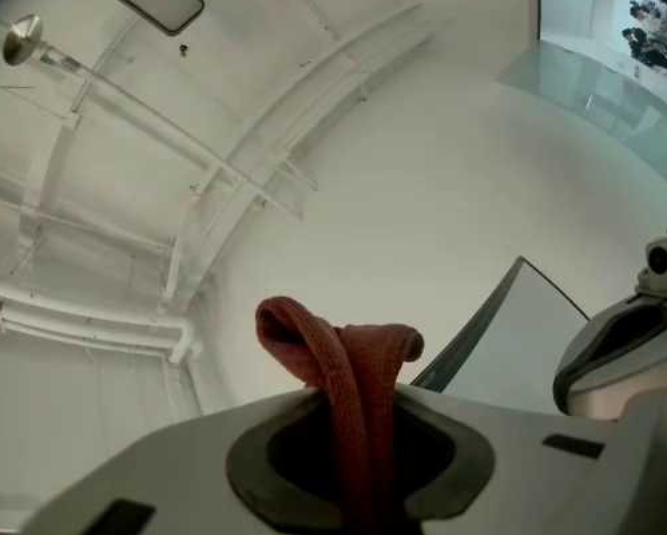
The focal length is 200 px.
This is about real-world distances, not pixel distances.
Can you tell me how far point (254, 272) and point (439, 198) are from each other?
1.431 metres

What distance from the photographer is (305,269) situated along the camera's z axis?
4.342 ft

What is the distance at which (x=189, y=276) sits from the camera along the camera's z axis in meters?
1.646

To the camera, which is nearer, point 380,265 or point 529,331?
point 529,331

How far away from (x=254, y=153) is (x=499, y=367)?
1.917 m

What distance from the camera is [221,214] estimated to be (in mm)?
1509

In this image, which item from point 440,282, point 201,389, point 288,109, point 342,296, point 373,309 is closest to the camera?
point 440,282

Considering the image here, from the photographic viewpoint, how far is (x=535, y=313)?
237 mm

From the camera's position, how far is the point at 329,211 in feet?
4.483

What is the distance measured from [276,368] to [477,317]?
4.323 feet

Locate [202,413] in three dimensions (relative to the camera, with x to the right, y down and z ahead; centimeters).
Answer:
(-98.5, 103.8, 112.8)

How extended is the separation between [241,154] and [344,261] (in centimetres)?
123.8

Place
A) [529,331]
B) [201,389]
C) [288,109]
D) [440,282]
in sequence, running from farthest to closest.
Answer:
[288,109] → [201,389] → [440,282] → [529,331]

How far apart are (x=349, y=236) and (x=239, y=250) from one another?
1176 millimetres

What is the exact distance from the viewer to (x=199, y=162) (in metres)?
1.372

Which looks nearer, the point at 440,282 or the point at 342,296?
the point at 440,282

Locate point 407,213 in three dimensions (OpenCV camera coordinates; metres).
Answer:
(0.400, -0.304, 1.054)

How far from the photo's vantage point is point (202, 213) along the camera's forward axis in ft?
5.260

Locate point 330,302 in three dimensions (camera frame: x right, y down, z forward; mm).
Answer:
(-17, 203, 1141)

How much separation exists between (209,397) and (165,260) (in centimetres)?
123.7

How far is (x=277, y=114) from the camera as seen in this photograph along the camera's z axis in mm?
1418

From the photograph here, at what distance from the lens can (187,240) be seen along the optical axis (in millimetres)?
1640

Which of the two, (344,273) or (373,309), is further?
(344,273)
